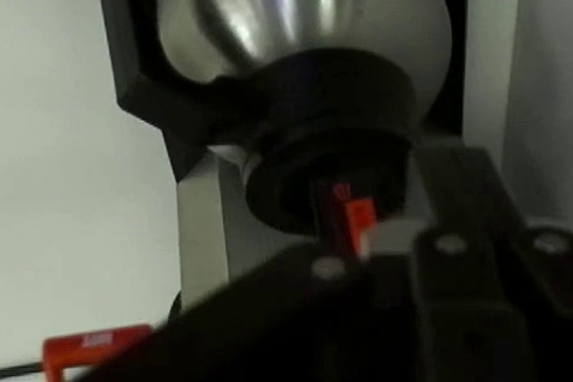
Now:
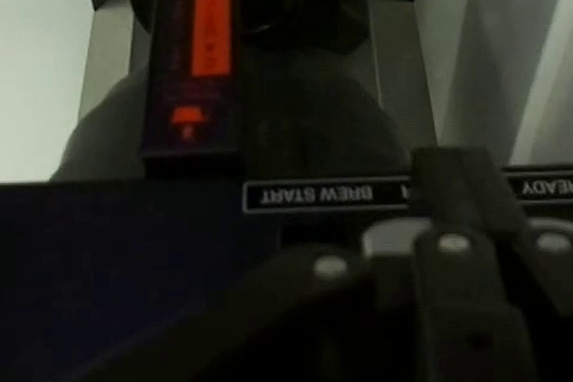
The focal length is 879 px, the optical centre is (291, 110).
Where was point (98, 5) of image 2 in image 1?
[180, 178]
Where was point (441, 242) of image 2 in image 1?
on the gripper
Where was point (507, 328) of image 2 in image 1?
on the gripper
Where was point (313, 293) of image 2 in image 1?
on the gripper
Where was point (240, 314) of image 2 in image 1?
on the gripper
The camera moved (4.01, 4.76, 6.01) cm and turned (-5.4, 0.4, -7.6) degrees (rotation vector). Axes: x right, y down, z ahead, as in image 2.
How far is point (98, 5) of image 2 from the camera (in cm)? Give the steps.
In image 1: (180, 178)
Lens distortion: small
With the camera's turn undone = (180, 178) rotated by (5.4, -0.4, 7.6) degrees = (171, 80)
Parallax in y = 80 − 5 = 75 px
Pixels from centre = 80 − 110 = -30 px
Depth = (focal length × move down − pixels from centre × move ahead) ÷ parallax = (879 × 4.76 − (-30) × 6.01) ÷ 75 = (4184.04 − (-180.3)) ÷ 75 = 4364.34 ÷ 75 = 58.2 cm
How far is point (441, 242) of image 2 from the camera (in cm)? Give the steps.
In image 1: it moves with the camera, so can't triangulate
Depth by eye ≈ 12.8 cm
